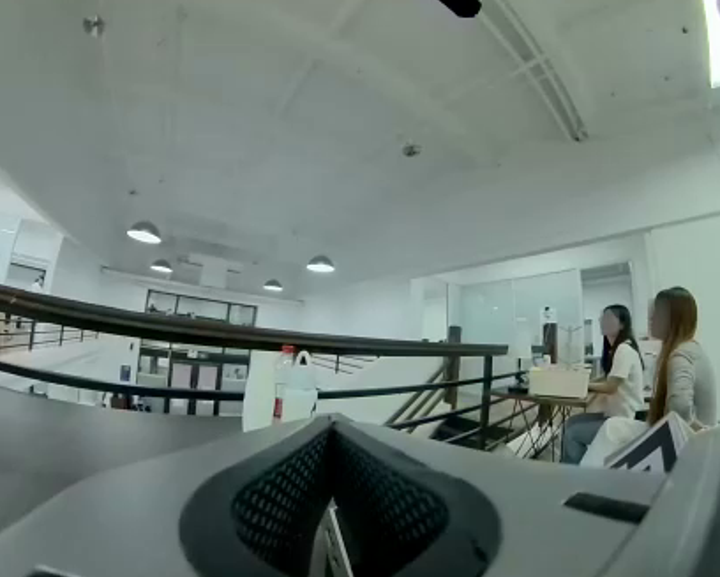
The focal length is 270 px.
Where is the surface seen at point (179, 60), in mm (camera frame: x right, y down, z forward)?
(-1886, -2472, 1941)

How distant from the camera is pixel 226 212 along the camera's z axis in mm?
5230

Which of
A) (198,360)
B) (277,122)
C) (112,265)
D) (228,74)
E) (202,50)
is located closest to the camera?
(202,50)

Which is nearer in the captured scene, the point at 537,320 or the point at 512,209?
the point at 512,209

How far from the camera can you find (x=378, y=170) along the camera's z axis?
400.5 centimetres

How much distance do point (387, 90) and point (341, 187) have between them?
2203 mm

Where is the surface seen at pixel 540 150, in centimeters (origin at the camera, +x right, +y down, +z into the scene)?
(236.8, -174.8, 291.7)

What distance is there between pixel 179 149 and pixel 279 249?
11.788 ft

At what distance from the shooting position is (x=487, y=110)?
2637 millimetres

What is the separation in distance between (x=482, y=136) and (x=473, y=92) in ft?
2.513

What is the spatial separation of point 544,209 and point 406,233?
2.274 m

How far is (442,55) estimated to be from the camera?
203.6 cm

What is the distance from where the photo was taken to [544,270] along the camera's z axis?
4436 millimetres

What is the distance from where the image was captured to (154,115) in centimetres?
259.7

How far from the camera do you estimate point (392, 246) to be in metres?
4.909

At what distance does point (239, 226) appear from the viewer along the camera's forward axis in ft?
19.223

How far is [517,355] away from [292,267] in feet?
20.241

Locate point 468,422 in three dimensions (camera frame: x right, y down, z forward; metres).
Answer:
(1.507, 1.831, 3.369)

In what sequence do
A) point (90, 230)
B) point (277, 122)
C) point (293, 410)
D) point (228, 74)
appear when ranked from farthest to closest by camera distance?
point (90, 230) > point (277, 122) > point (228, 74) > point (293, 410)

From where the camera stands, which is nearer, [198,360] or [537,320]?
[537,320]

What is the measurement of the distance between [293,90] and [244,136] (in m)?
1.130

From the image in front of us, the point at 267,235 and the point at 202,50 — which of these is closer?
the point at 202,50

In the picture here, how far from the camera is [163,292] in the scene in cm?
623.5
